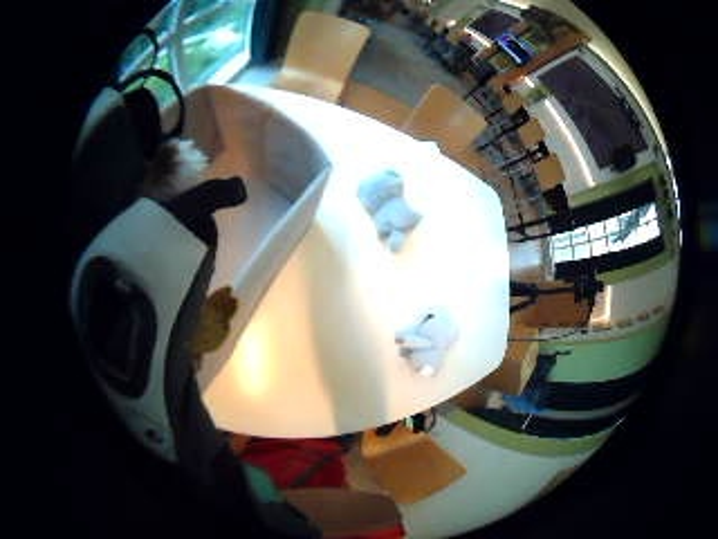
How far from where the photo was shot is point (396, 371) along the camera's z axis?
1.050 feet

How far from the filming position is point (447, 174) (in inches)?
18.58

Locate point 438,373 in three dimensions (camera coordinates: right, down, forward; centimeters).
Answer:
(18.7, 29.0, 35.2)

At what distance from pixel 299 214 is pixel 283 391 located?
1.042ft

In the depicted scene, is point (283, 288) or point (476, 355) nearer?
point (283, 288)

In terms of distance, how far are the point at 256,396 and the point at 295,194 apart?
1.245ft

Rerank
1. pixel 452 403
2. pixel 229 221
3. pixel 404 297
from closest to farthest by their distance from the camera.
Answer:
pixel 229 221 → pixel 404 297 → pixel 452 403

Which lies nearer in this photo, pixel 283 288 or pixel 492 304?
pixel 283 288

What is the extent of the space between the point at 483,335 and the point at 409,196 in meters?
0.473

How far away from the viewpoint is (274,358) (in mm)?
254

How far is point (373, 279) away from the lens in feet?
1.106

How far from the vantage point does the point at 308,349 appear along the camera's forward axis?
0.908 ft

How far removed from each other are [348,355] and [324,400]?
110 mm

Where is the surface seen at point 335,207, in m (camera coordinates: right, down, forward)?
(-0.059, -0.105, 0.333)

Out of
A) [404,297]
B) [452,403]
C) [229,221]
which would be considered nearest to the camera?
[229,221]

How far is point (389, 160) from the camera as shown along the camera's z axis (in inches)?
15.65

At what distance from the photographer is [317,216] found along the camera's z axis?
32.0 cm

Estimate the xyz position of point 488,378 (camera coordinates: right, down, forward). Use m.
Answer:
(1.538, 1.488, 1.494)

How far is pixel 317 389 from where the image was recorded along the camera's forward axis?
266 mm

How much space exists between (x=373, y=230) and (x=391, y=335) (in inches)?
8.82

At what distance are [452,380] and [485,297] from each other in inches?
10.60

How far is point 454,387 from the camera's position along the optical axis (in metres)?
0.363
